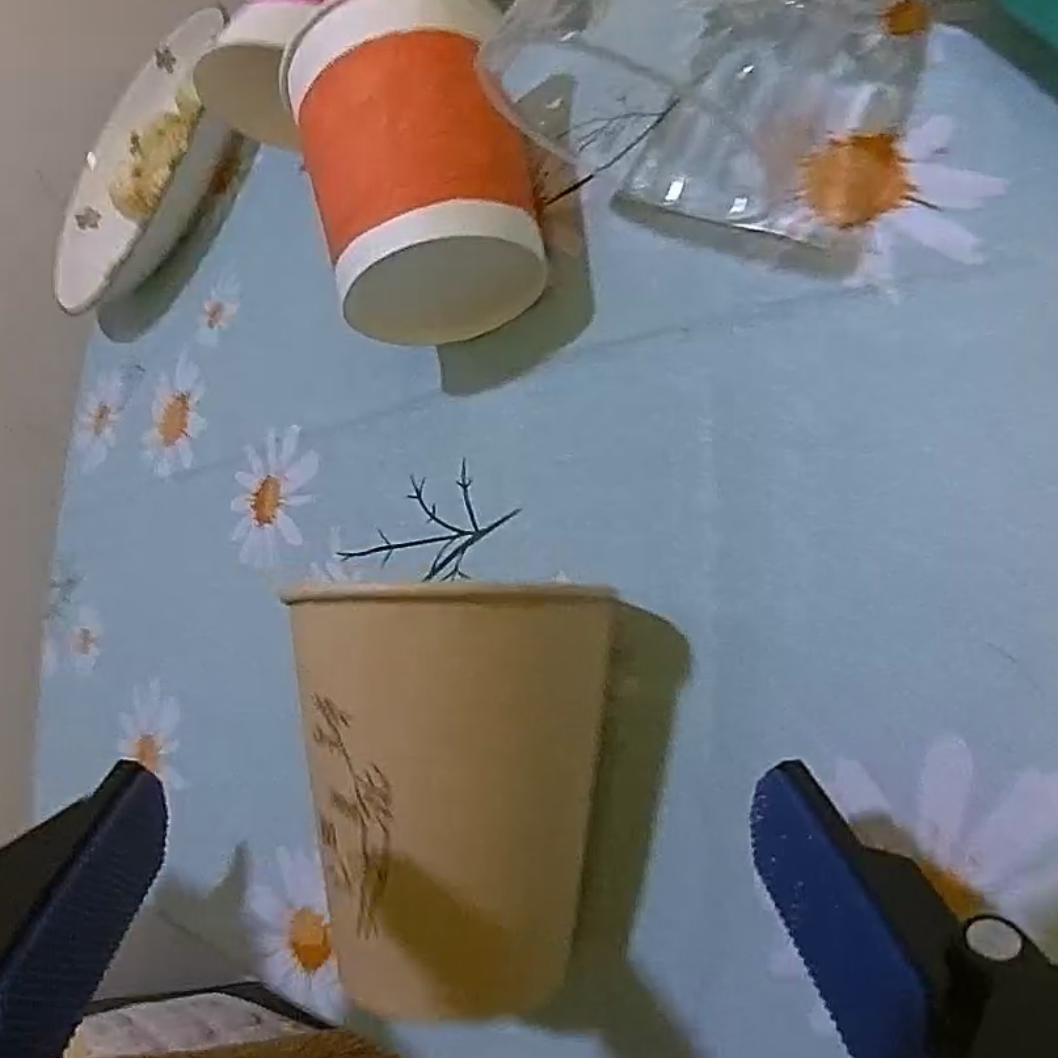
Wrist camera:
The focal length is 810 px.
Input: Were the photo printed and hung upside down on a wall, which of the tan cup at pixel column 449, row 705 or the orange-banded cup at pixel column 420, row 178 would be seen nearer the ceiling?
1) the orange-banded cup
2) the tan cup
Output: 2)
Input: Which of the tan cup at pixel column 449, row 705 or the orange-banded cup at pixel column 420, row 178 leaves more empty space between itself and the bottom of the image?
1) the tan cup
2) the orange-banded cup
Output: 2)
